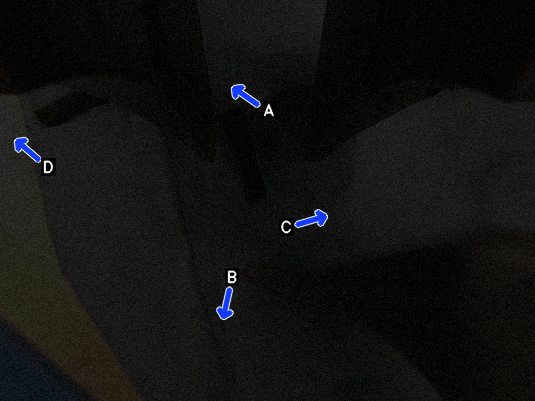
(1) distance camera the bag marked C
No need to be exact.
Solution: The bag marked C lies at roughly 14 cm from the camera.
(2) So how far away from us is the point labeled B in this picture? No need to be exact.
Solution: The point labeled B lies at roughly 15 cm from the camera.
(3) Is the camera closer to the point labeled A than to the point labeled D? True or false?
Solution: true
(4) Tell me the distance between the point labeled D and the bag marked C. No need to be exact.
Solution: A straight line from the point labeled D to the bag marked C would be 18 cm long.
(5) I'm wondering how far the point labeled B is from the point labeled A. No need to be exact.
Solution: The point labeled B lies at a distance from the point labeled A of about 11 cm.
